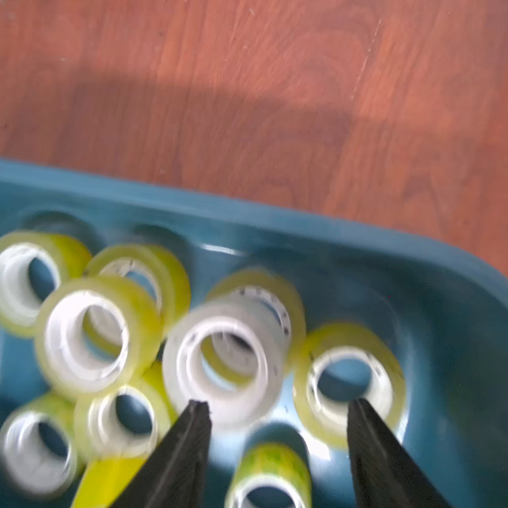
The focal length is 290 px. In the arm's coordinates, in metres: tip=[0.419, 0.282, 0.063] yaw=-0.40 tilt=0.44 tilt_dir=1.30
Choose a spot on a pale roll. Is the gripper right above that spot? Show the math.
Pale roll: at (225, 363)
Where the gripper would land: (289, 380)
Error right in the image ≈ -0.027 m
Error up in the image ≈ 0.006 m
Image right, in the arm's axes = (cos(yaw), sin(yaw)) = (cos(-0.40), sin(-0.40)) = (0.921, -0.389)
Image up, in the arm's axes = (-sin(yaw), cos(yaw)) = (0.389, 0.921)
Move = error right * image right + error up * image up = -0.027 * (0.921, -0.389) + 0.006 * (0.389, 0.921) = (-0.023, 0.016) m
Target = tip + move = (0.419, 0.282) + (-0.023, 0.016) = (0.396, 0.298) m
Distance to move = sqrt((-0.023)^2 + 0.016^2) = 0.028 m
Lined up (within 0.02 m)? 0.028 >= 0.02, so no
